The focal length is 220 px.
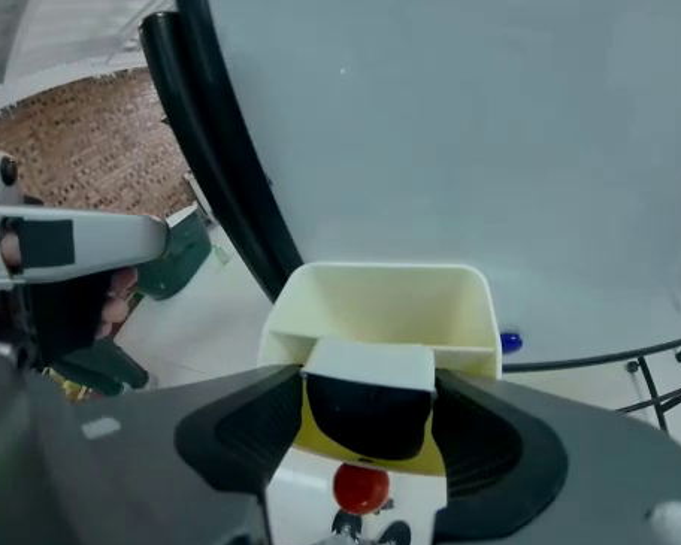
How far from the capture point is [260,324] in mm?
1585

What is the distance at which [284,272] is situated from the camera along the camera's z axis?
162 millimetres

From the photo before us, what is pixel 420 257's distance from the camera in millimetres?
128

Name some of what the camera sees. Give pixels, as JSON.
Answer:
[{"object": "whiteboard box", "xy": [380, 305]}, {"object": "eraser", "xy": [365, 421]}, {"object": "glossy whiteboard", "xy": [514, 105]}]

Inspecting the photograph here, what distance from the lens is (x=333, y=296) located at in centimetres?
15.5

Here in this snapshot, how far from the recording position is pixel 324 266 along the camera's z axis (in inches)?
5.67

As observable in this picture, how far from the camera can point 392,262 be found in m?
0.135

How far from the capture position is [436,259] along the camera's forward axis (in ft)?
0.413
